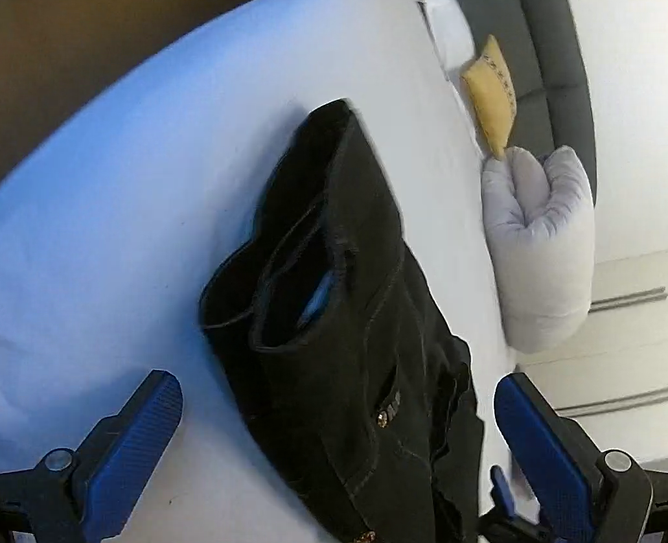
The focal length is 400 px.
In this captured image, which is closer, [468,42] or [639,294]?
[468,42]

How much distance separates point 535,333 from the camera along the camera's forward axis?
1496 millimetres

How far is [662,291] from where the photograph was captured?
98.35 inches

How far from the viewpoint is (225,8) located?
1.00 meters

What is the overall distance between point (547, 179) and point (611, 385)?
1.82 metres

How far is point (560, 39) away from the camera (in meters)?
1.50

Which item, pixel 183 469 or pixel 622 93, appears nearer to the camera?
pixel 183 469

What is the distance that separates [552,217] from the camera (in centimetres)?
131.0

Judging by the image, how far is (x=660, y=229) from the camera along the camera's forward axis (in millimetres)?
2515

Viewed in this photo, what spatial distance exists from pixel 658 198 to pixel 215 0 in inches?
124.00

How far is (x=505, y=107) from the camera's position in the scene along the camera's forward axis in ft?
4.91

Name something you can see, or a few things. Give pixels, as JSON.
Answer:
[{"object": "black pants", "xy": [350, 339]}, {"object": "white bed", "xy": [103, 209]}]

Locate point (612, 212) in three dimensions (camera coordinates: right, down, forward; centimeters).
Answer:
(213.6, -46.0, 252.4)

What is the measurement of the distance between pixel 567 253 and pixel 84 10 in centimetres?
158.8

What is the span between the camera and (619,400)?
2230mm

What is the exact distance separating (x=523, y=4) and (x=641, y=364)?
2.54 meters

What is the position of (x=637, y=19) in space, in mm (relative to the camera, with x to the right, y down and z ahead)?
(1681, -1408, 1414)

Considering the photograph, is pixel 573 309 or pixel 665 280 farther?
pixel 665 280
